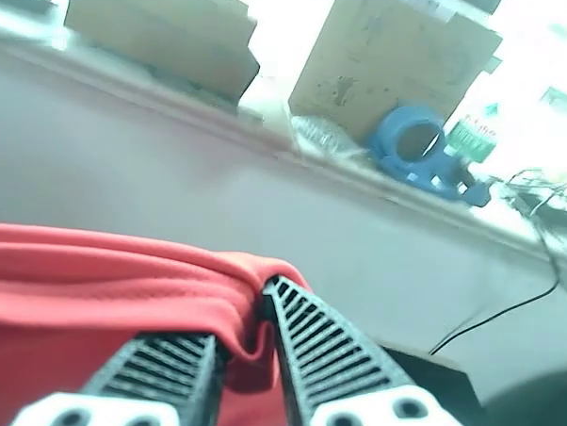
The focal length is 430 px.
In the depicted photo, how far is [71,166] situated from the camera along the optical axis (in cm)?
55.8

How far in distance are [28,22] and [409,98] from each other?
0.56 m

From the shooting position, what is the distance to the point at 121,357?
0.296ft

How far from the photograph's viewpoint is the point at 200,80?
0.57 metres

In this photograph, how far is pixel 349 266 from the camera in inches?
27.46

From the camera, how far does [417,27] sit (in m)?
0.66

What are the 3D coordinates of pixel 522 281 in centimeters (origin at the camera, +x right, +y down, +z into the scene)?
(40.6, 11.6, 74.4)

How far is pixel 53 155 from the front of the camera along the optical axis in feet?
1.80

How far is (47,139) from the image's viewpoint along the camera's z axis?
537 millimetres

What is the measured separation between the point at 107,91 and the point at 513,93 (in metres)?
0.71

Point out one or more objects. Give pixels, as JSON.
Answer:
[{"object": "shirt", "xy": [90, 287]}, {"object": "thin dark cable", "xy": [506, 311]}]

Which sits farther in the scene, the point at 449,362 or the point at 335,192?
the point at 449,362

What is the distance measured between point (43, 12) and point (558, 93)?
2.886 ft

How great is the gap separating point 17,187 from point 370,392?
0.61 m

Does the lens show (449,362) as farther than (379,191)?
Yes

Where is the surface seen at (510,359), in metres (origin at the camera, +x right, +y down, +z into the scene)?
(0.437, 0.282, 0.845)

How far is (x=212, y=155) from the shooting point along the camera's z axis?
1.887 feet
